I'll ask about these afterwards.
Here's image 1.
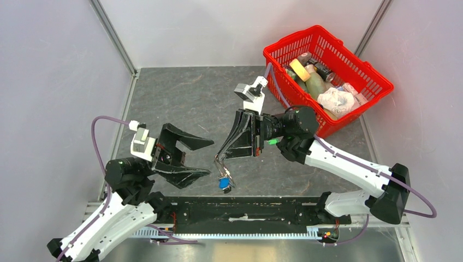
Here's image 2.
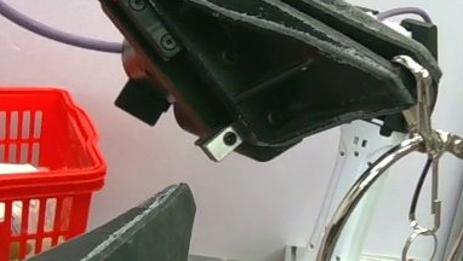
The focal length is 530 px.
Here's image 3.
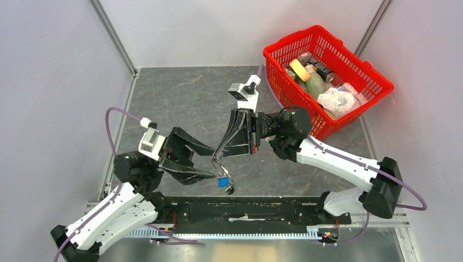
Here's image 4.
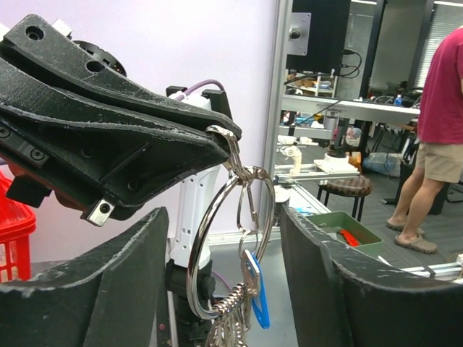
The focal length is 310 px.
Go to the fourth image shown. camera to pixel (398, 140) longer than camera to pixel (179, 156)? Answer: yes
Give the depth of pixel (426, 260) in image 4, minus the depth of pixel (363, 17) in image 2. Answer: 209.2 cm
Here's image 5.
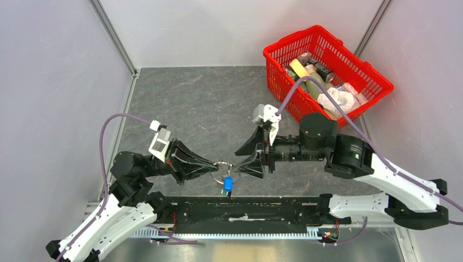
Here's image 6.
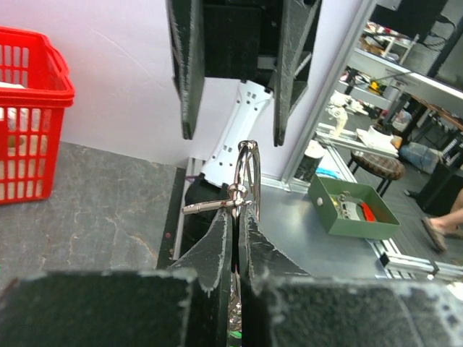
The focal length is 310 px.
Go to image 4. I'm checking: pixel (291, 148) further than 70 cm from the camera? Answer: yes
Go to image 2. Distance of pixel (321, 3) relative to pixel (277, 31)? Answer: 1.8 cm
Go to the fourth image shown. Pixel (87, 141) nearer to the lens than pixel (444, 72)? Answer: yes
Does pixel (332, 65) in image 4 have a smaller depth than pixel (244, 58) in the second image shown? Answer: no
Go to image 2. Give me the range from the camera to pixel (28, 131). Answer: 85.5 cm
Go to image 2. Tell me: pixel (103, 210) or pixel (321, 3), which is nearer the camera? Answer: pixel (321, 3)
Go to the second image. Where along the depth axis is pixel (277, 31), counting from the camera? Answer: 17.2 cm
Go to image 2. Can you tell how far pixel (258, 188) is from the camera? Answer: 90.2 cm
